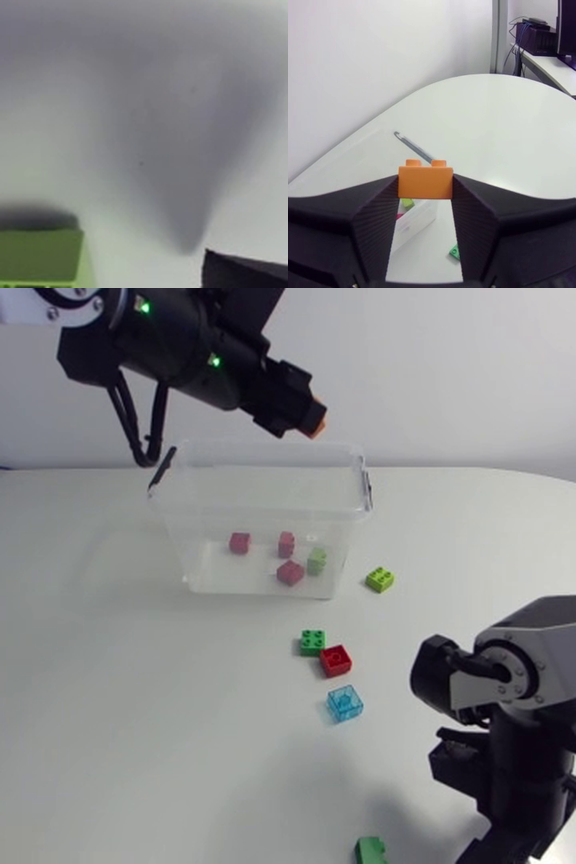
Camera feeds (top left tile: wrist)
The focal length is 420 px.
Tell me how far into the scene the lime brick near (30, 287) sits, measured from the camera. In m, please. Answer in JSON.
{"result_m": 0.107}
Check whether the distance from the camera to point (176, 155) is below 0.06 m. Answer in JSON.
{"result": false}
